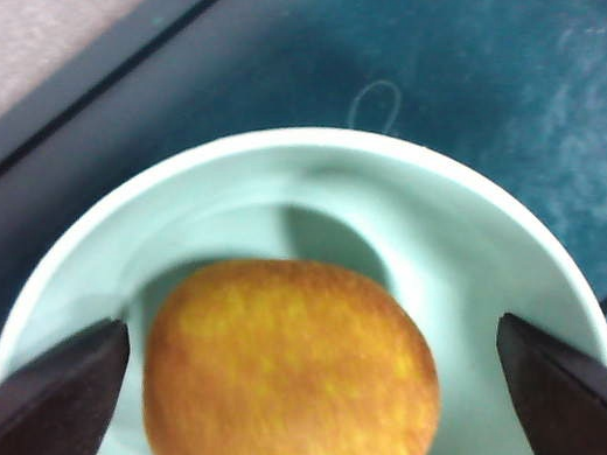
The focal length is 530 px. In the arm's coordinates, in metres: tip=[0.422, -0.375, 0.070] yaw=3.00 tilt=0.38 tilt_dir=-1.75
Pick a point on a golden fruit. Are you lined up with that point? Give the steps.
Golden fruit: pixel (290, 372)
Where the gripper would land: (320, 332)
Error right in the picture ≈ -0.006 m
Error up in the picture ≈ -0.005 m
Picture right, in the arm's axes = (cos(yaw), sin(yaw)) = (cos(3.00), sin(3.00)) = (-0.990, 0.141)
Picture up, in the arm's axes = (-sin(yaw), cos(yaw)) = (-0.141, -0.990)
Move = error right * picture right + error up * picture up = -0.006 * (-0.990, 0.141) + (-0.005) * (-0.141, -0.990) = (0.007, 0.004) m
Target = tip + move = (0.422, -0.375) + (0.007, 0.004) = (0.429, -0.371) m
Distance to move = sqrt(0.007^2 + 0.004^2) = 0.008 m
Lined up (within 0.02 m)? 0.008 < 0.02, so yes
